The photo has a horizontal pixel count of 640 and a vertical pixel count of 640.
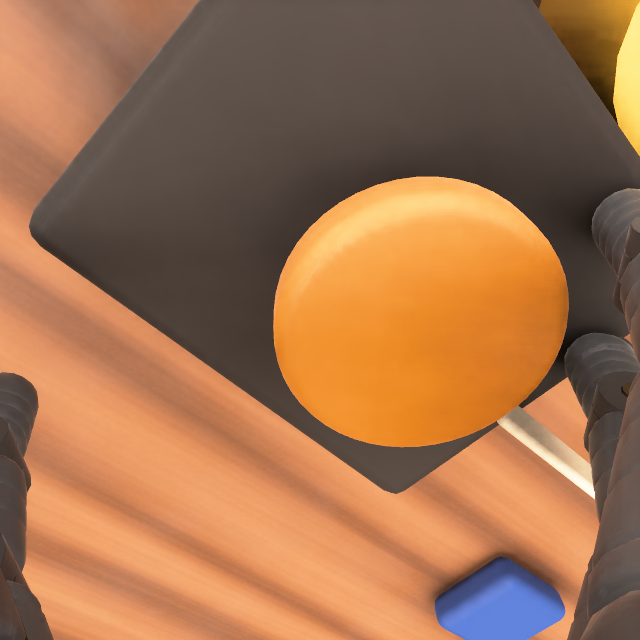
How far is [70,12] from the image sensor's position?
156 millimetres

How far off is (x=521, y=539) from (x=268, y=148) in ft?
0.801

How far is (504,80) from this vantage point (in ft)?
0.376

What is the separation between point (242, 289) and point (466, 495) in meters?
0.178

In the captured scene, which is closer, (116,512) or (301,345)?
(301,345)

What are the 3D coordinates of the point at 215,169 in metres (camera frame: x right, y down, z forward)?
(-0.022, -0.032, 0.121)

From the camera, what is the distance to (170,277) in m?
0.133

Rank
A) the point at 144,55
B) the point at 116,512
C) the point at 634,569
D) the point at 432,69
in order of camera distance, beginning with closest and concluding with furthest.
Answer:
the point at 634,569 < the point at 432,69 < the point at 144,55 < the point at 116,512

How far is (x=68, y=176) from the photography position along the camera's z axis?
4.79 inches

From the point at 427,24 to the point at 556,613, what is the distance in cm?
28.7

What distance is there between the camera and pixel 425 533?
27.6 centimetres

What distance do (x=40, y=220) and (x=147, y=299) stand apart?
0.028m

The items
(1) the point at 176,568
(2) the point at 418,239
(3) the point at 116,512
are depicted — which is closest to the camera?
(2) the point at 418,239

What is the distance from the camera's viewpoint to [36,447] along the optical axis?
235mm

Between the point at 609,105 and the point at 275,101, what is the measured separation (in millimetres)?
77

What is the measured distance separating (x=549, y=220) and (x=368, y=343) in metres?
0.059

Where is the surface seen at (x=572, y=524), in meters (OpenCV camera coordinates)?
(0.123, 0.099, 0.279)

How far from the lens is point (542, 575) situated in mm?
299

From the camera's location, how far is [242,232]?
0.128 metres

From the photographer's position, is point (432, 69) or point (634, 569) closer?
point (634, 569)

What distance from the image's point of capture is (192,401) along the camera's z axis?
0.227m

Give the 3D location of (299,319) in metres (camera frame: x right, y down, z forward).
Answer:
(-0.004, 0.000, 0.098)

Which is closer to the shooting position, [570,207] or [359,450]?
[570,207]
